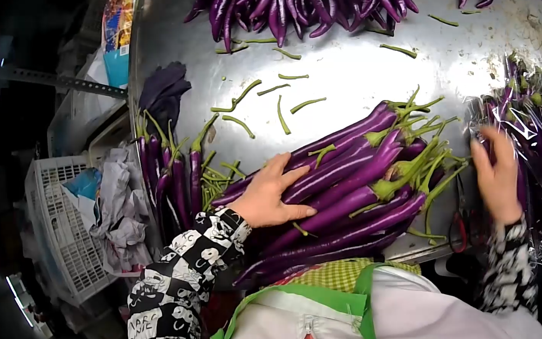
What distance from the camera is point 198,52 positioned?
54.1 cm

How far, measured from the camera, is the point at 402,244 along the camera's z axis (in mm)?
429

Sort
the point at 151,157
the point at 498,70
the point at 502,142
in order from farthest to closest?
the point at 151,157 → the point at 498,70 → the point at 502,142

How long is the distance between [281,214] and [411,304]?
0.734ft

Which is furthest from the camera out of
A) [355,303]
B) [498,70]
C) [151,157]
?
[151,157]

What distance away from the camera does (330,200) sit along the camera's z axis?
0.357 metres

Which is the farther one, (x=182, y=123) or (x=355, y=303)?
(x=182, y=123)

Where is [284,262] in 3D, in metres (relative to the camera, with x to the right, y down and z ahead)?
(0.019, 0.166, 0.400)

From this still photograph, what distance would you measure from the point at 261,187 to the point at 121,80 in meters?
0.781

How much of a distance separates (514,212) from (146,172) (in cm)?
81.0

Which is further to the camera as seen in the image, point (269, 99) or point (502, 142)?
point (269, 99)

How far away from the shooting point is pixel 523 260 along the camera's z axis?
170 millimetres

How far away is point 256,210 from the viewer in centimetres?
34.9

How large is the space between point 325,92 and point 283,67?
109 millimetres

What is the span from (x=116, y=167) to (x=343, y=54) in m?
0.736

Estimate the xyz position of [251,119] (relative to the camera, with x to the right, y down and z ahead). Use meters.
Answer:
(-0.044, -0.108, 0.507)

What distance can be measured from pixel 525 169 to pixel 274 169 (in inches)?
19.46

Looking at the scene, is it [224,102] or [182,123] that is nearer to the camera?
[224,102]

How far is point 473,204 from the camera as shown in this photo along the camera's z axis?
1.176ft

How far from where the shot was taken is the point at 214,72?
20.96 inches

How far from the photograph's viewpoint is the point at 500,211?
20.3 centimetres

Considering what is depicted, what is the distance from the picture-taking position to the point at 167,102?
550mm

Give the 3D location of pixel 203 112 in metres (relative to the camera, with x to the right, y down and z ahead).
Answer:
(-0.171, -0.139, 0.553)
